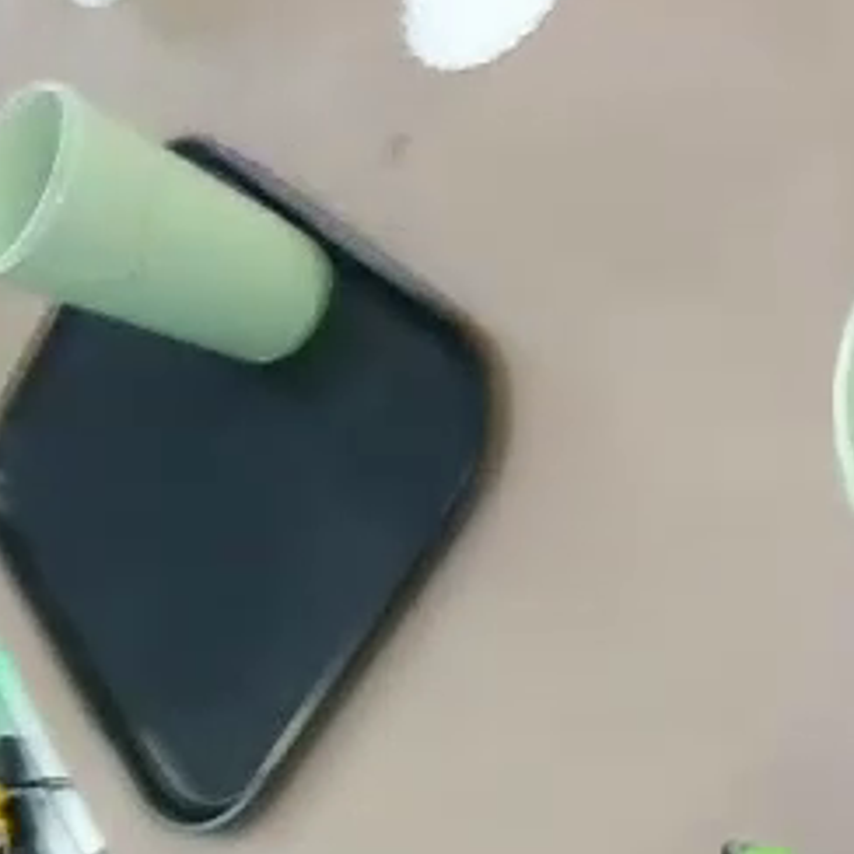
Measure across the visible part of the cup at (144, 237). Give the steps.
Actual size ≈ 7.5 cm
Opposite edges: (120, 319), (170, 151)
Apparent size = √((170 - 120)² + (319 - 151)²) = 175 px
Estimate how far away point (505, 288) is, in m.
0.52
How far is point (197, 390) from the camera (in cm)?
64.1
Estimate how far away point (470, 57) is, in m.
0.56
